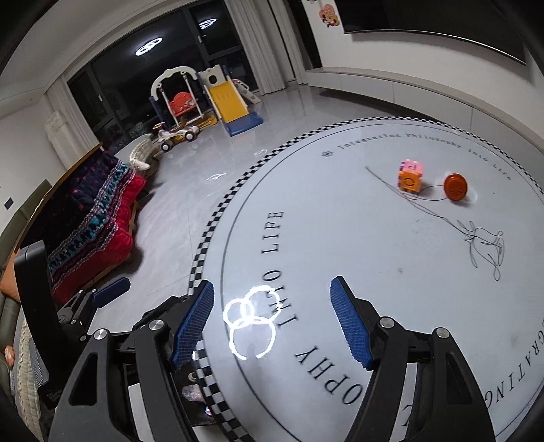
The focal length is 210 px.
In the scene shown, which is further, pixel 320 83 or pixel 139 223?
pixel 320 83

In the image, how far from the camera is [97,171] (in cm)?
93.0

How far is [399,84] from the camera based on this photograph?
95.7cm

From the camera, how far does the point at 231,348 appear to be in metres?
0.201

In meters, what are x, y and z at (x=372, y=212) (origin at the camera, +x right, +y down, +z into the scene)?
(0.140, -0.024, 0.269)

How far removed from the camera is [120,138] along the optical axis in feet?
8.441

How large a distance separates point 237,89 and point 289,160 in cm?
259.6

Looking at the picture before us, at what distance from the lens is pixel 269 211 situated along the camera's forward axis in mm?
333

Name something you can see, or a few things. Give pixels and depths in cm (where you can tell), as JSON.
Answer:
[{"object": "toy slide", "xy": [231, 105], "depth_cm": 209.0}, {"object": "orange disc", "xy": [456, 186]}, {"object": "sofa", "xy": [92, 218]}, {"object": "orange-and-pink cube", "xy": [410, 179], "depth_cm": 25.2}]

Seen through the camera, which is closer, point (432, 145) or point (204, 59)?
point (432, 145)

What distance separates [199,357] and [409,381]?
0.227 meters

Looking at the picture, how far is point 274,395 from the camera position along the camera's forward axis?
15.5 cm

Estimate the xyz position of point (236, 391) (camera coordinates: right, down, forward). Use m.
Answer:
(-0.037, 0.167, 0.165)

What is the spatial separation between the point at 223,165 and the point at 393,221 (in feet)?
4.533

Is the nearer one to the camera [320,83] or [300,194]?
[300,194]

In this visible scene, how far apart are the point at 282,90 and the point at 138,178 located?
275.6cm

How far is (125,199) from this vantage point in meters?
1.238

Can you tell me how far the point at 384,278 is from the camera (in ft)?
0.669
